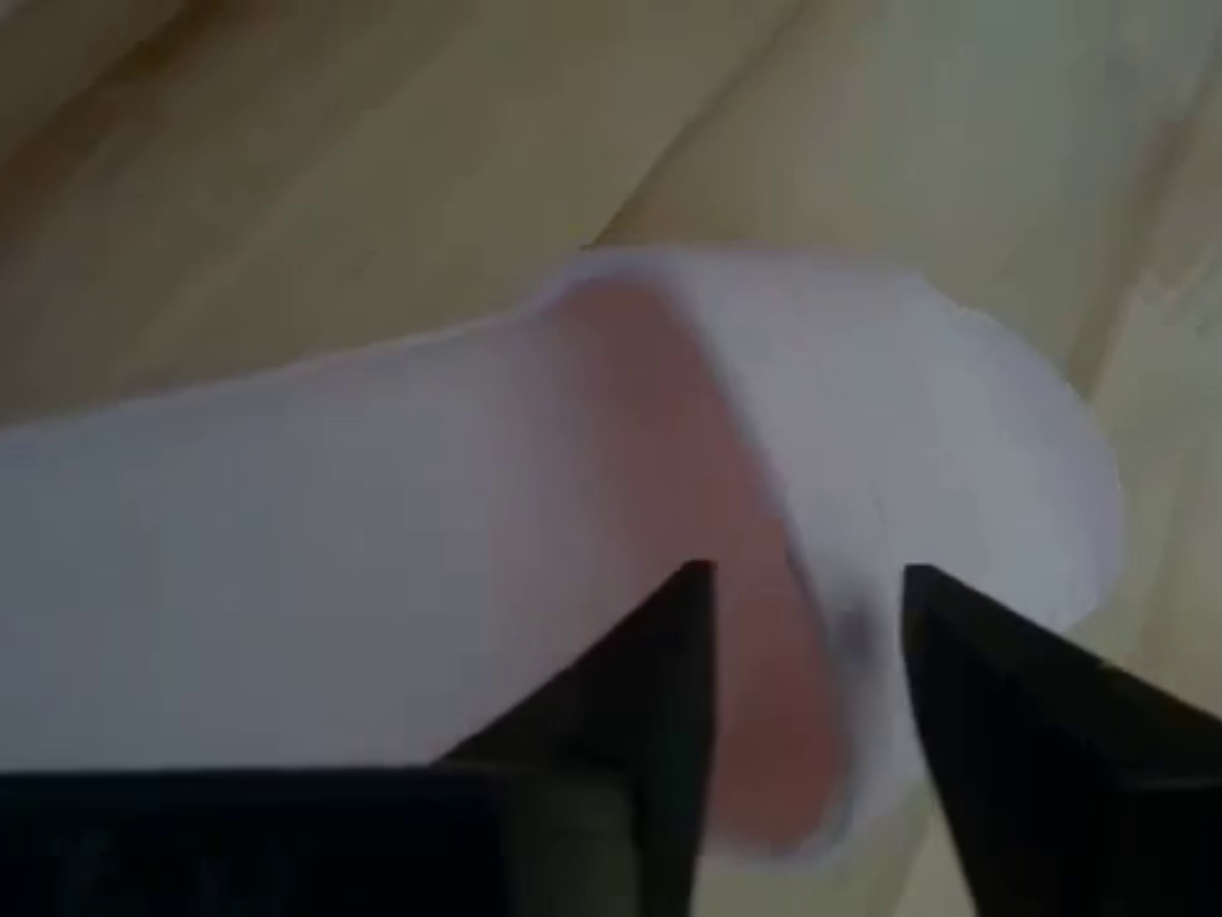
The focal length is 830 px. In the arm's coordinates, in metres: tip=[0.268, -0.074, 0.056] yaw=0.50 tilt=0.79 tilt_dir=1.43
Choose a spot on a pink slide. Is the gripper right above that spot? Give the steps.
Pink slide: pixel (268, 569)
Going straight down, the gripper lands at: (804, 610)
Offset right in the picture ~ -0.063 m
Offset up in the picture ~ 0.008 m
Picture right, in the arm's axes = (cos(yaw), sin(yaw)) = (cos(0.50), sin(0.50)) = (0.878, 0.479)
Picture up, in the arm's axes = (-sin(yaw), cos(yaw)) = (-0.479, 0.878)
Move = offset right * picture right + offset up * picture up = -0.063 * (0.878, 0.479) + 0.008 * (-0.479, 0.878) = (-0.059, -0.023) m
New position = tip + move = (0.268, -0.074) + (-0.059, -0.023) = (0.209, -0.097) m
Length of the move = sqrt((-0.059)**2 + (-0.023)**2) = 0.063 m
Lined up (within 0.02 m)? 0.063 >= 0.02, so no
